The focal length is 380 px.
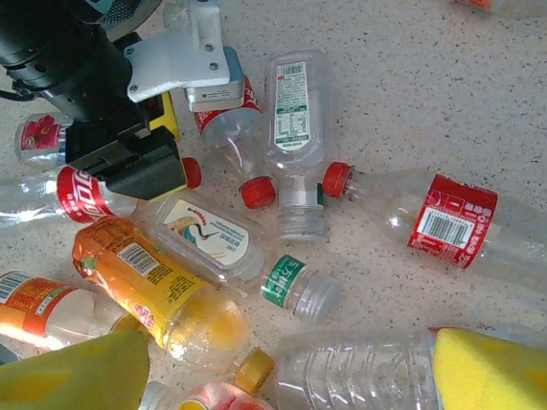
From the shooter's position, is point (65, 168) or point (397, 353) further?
point (65, 168)

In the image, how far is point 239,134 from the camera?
349 millimetres

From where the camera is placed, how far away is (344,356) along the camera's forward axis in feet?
0.953

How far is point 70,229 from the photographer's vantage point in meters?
0.417

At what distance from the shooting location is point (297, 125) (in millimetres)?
312

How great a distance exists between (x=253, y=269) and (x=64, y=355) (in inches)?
8.60

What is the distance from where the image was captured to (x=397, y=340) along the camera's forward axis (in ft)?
0.919

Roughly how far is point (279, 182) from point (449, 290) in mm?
168

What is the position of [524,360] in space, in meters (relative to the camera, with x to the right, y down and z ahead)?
(0.048, 0.030, 0.070)

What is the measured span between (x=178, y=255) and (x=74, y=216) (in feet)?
0.424

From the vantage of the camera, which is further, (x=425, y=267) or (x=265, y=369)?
(x=425, y=267)

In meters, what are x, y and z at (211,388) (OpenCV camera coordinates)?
(-0.047, 0.138, 0.281)

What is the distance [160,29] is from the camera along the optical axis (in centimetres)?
47.3

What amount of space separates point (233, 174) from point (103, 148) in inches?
5.89

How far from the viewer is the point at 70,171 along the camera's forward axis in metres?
0.357

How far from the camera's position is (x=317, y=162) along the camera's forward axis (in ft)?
1.026

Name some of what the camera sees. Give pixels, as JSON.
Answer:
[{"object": "ribbed clear bottle", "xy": [359, 382]}]

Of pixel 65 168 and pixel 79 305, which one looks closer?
pixel 79 305
